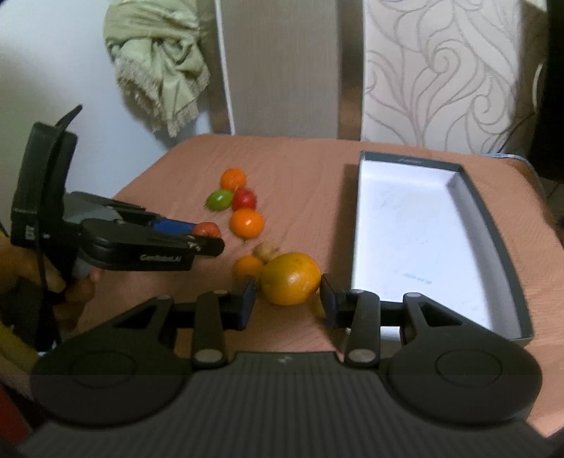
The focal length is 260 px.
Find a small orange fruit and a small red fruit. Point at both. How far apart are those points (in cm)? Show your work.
Small orange fruit: pixel (245, 223), depth ≈ 29.1 cm
Small red fruit: pixel (243, 197), depth ≈ 33.0 cm
Offset in the image plane ≈ 3.3 cm
Depth offset = 33.0 − 29.1 = 3.9 cm
Straight-line distance = √(offset in the image plane² + depth offset²) = √(3.3² + 3.9²) = 5.1 cm
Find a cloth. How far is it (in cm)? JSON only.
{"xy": [151, 37], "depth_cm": 42.2}
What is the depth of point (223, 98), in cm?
60.8
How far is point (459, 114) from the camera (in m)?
0.517
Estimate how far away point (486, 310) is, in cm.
19.7
